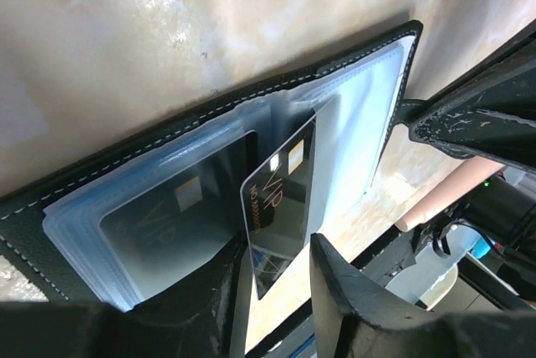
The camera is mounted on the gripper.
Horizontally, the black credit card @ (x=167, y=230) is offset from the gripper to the left.
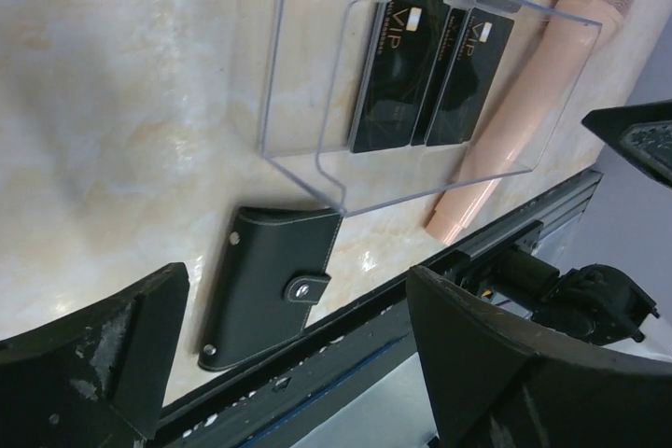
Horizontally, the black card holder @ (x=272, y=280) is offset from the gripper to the left.
